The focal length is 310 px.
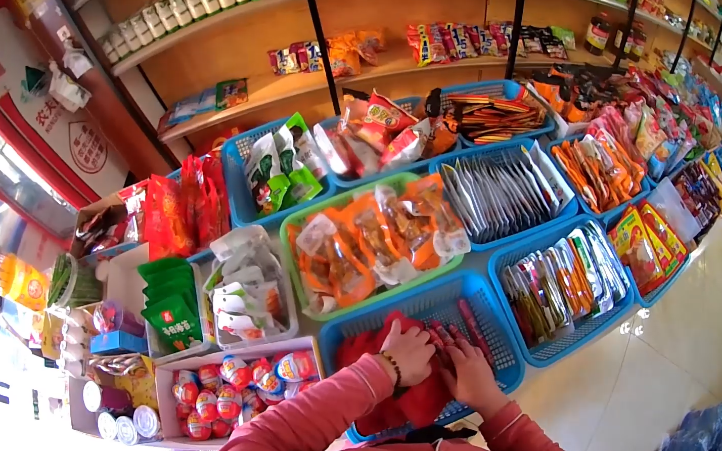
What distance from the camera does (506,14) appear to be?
1322mm

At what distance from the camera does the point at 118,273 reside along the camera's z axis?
25.50 inches

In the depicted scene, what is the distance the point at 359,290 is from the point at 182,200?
484mm

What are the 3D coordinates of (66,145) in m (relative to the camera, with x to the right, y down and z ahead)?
(-1.558, -0.442, 1.059)

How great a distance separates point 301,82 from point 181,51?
26.26 inches

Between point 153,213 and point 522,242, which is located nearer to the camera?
point 522,242

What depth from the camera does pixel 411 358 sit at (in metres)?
0.433

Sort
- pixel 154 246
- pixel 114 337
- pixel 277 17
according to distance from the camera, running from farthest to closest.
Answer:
pixel 277 17 > pixel 154 246 > pixel 114 337

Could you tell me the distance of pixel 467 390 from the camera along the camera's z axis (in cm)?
41.8

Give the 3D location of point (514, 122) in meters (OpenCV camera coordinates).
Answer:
(0.414, -0.273, 0.731)

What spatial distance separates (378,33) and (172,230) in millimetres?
1353

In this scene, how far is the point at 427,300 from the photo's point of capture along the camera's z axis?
0.584 m

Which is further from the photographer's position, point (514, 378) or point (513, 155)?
point (513, 155)

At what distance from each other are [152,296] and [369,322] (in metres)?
0.454

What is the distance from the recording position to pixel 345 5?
1345 mm

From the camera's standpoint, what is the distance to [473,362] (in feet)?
1.483

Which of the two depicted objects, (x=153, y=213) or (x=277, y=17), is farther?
(x=277, y=17)

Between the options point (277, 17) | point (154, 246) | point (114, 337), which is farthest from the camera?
point (277, 17)

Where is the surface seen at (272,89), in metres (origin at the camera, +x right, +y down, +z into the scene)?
(-0.439, -0.698, 1.443)

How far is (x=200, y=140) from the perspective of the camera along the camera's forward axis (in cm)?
176.0

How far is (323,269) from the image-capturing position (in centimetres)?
60.4

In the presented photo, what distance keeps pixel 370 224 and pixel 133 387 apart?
67.7 centimetres

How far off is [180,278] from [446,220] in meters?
0.533
